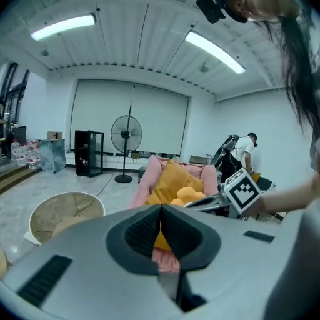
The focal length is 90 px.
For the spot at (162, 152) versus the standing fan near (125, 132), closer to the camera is the standing fan near (125, 132).
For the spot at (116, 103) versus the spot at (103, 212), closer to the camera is the spot at (103, 212).
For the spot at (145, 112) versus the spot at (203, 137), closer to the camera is the spot at (145, 112).
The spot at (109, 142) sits 8 feet from the camera.
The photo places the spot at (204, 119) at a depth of 9 feet.
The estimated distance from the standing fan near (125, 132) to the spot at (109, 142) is 3 feet.
